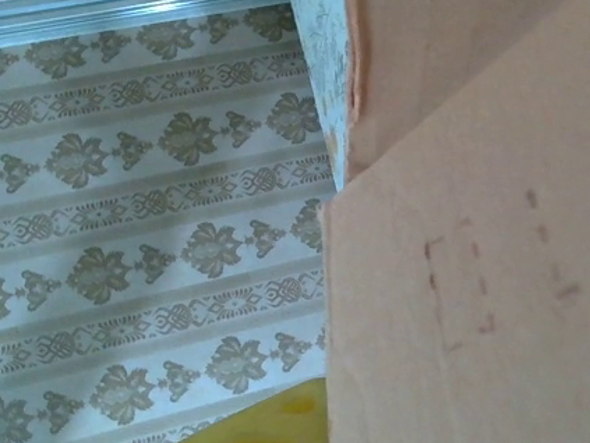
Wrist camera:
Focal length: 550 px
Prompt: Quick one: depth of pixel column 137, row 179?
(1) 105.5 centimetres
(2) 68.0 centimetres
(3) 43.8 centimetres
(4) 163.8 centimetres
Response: 2

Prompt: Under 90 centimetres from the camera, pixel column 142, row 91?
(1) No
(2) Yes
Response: 2

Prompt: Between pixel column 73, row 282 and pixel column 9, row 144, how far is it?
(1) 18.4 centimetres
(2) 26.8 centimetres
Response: 1

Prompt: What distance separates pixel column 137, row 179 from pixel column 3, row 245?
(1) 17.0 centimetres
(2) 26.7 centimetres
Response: 1

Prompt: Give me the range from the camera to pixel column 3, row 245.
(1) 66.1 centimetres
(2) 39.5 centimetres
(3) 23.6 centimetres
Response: 1

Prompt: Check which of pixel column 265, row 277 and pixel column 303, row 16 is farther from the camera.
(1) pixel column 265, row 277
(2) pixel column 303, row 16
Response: 1

